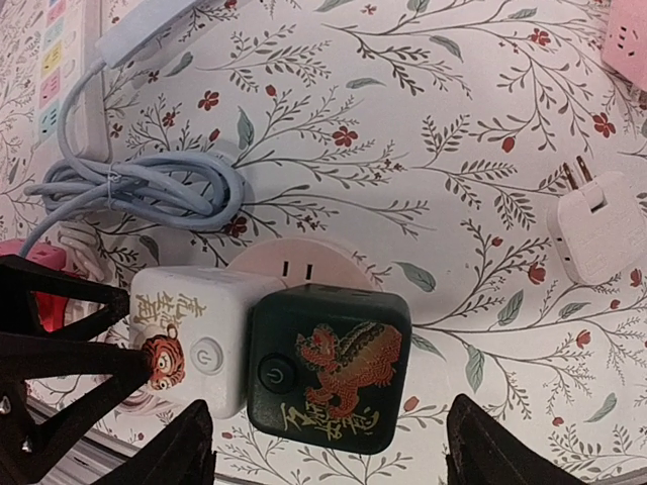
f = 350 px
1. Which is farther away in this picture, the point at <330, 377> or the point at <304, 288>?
The point at <304, 288>.
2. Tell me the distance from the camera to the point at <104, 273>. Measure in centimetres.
23.7 cm.
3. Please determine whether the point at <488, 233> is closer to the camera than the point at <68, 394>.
Yes.
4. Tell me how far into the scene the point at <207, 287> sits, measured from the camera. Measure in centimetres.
12.3 cm.
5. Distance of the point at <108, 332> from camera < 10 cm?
No.
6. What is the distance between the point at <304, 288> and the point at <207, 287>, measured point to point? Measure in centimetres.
4.3 cm.
